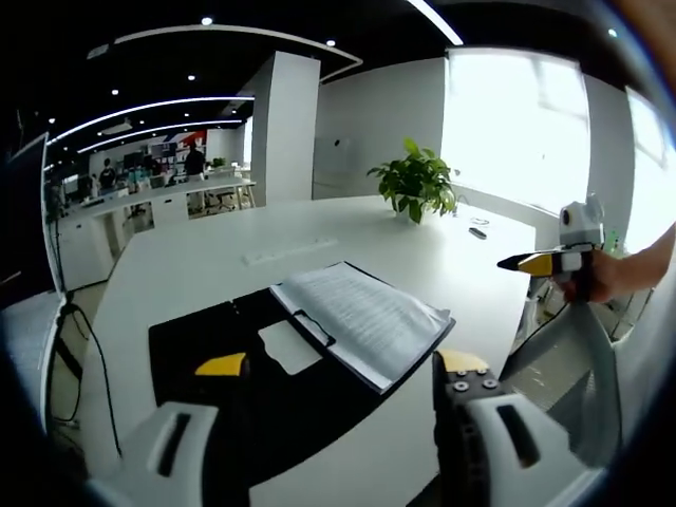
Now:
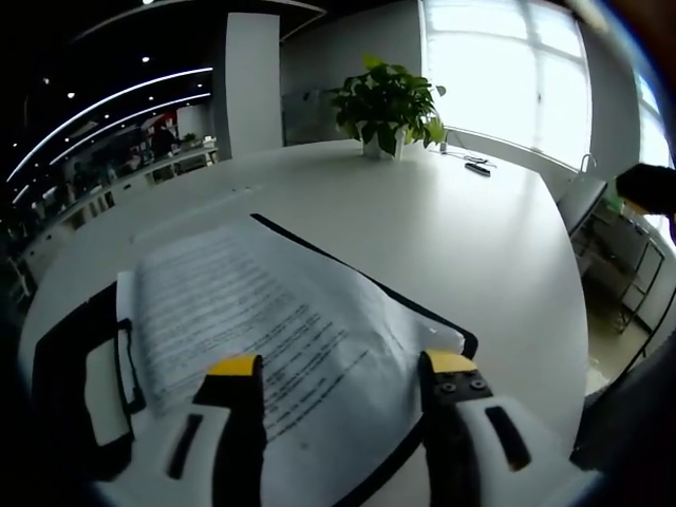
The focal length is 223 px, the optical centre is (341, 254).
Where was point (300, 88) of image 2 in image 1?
[331, 132]
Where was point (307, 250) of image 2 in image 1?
[386, 283]
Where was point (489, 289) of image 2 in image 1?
[464, 304]
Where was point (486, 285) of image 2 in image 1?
[463, 302]
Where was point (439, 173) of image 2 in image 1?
[449, 236]
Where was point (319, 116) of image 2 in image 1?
[347, 164]
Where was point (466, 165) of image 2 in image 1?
[469, 229]
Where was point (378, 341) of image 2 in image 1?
[422, 313]
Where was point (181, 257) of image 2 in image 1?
[319, 279]
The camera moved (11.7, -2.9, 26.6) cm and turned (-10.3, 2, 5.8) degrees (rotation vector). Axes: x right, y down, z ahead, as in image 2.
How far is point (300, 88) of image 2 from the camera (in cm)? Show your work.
Match in image 1: (331, 132)
Lens distortion: too large to triangulate
Depth ~ 277.2 cm
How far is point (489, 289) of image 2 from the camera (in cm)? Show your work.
Match in image 1: (464, 304)
Lens distortion: too large to triangulate
Depth ~ 17.5 cm
